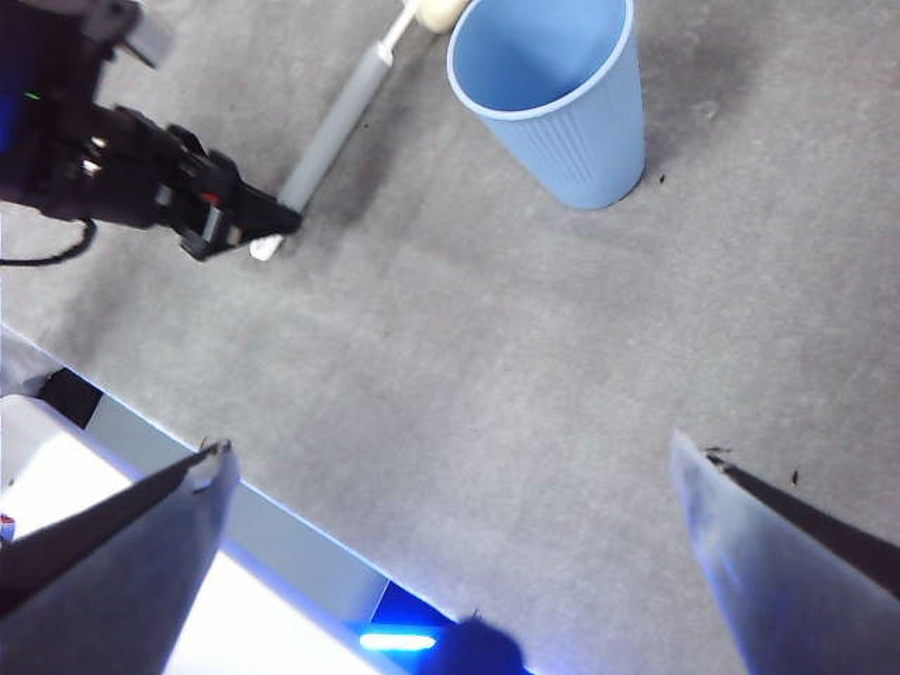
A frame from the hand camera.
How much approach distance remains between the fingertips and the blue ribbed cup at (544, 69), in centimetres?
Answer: 23.9
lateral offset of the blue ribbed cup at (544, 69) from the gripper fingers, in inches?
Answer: right: 1.7
